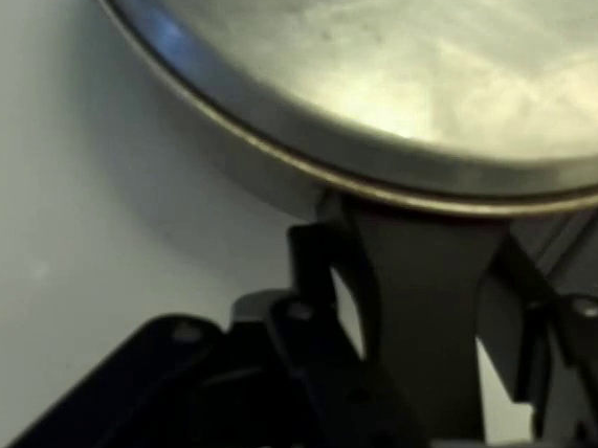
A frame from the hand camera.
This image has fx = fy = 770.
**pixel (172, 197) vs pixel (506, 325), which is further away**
pixel (172, 197)

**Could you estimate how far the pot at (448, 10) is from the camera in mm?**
~137 mm

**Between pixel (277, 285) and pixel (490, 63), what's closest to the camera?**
pixel (490, 63)

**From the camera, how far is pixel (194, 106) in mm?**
~139 mm

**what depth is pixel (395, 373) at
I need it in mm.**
~135 mm

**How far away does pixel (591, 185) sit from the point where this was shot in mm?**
~140 mm

